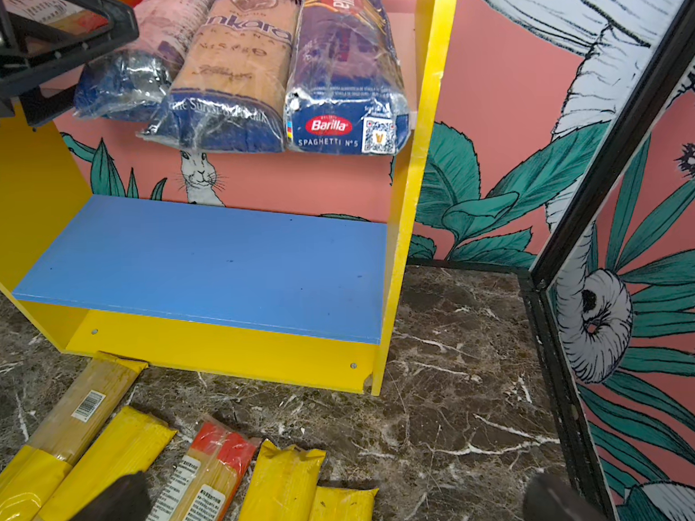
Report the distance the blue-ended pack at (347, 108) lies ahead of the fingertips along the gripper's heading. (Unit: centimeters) about 16.1 centimeters
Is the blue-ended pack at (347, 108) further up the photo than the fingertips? yes
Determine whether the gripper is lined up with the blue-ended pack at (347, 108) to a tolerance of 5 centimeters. no
